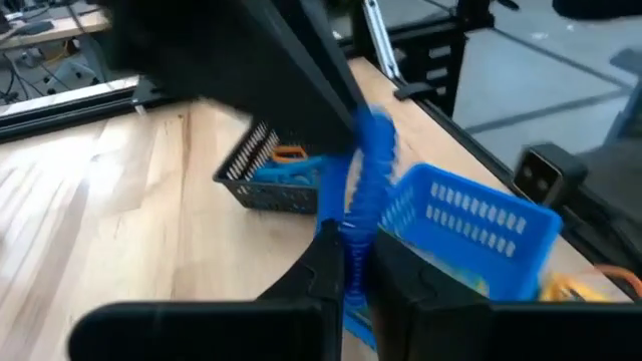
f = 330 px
Question: Estimate the camera's range to the spot at pixel (556, 100).
Answer: 1900 millimeters

Question: How far does the camera sit from the spot at pixel (589, 281)?
Answer: 246 millimeters

Question: From this vantage point, how far off is the spot at pixel (61, 324)?
Answer: 275 millimeters

Question: Does the spot at pixel (17, 125) lie beyond 1000 millimeters of the camera?
Answer: no

Question: Which of these is closer to the viewer: the spot at pixel (433, 100) or the spot at pixel (477, 78)?
Answer: the spot at pixel (433, 100)

